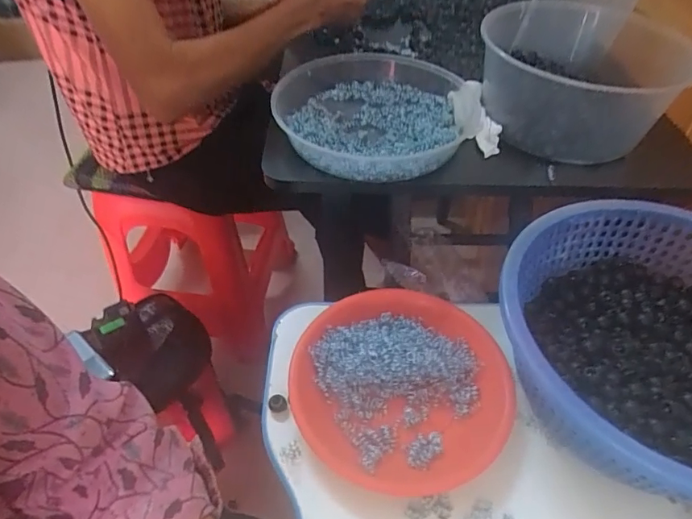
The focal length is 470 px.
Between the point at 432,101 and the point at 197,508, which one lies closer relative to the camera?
the point at 197,508

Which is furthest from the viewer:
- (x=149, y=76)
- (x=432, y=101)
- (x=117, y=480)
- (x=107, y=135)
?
(x=107, y=135)

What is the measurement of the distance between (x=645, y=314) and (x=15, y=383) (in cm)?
50.1

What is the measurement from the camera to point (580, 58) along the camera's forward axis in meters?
0.626

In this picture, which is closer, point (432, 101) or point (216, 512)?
point (216, 512)

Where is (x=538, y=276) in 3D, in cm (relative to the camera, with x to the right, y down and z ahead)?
(19.6, 1.8, 47.7)

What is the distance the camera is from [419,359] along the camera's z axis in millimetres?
421

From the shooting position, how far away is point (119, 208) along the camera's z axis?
0.929 m

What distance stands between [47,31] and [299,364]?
1.931 ft

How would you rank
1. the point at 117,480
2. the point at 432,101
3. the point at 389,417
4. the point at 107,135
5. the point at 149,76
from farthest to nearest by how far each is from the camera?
the point at 107,135
the point at 432,101
the point at 149,76
the point at 389,417
the point at 117,480

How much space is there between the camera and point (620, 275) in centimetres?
47.3

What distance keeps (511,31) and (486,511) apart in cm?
55.3

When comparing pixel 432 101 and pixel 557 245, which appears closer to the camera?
pixel 557 245

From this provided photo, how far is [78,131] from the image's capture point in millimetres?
783

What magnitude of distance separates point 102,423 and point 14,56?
2.629 metres

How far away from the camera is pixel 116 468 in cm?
29.3

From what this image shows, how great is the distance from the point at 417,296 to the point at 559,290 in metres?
0.146

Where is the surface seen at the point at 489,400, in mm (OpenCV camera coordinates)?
(129, 126, 422)

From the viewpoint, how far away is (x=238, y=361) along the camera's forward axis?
1215 millimetres

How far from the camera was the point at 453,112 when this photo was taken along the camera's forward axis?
1.895 ft

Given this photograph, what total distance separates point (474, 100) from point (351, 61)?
0.547 ft

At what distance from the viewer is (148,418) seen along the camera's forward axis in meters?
0.322

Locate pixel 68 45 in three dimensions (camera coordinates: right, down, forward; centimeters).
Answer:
(-38.1, -29.4, 64.8)
